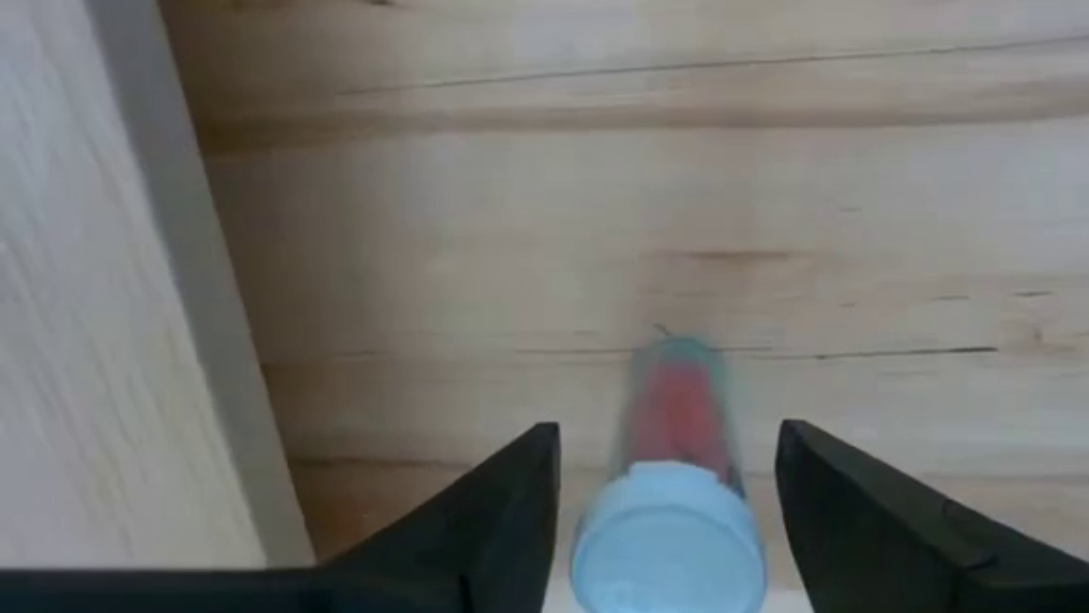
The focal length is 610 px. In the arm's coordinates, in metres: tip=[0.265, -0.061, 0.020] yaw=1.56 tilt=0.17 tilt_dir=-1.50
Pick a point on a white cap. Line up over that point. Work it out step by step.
White cap: at (666, 545)
Going straight down, the gripper lands at: (669, 448)
Offset right in the picture ≈ 0.002 m
Offset up in the picture ≈ -0.002 m
Picture right, in the arm's axes = (cos(yaw), sin(yaw)) = (cos(1.56), sin(1.56)) = (0.011, 1.000)
Picture up, in the arm's axes = (-sin(yaw), cos(yaw)) = (-1.000, 0.011)
Move = offset right × picture right + offset up × picture up = 0.002 × (0.011, 1.000) + (-0.002) × (-1.000, 0.011) = (0.002, 0.002) m
New position = tip + move = (0.265, -0.061) + (0.002, 0.002) = (0.267, -0.059) m
Length of the move = √(0.002² + 0.002²) = 0.003 m
Already lined up (within 0.02 m)? 0.003 < 0.02, so yes
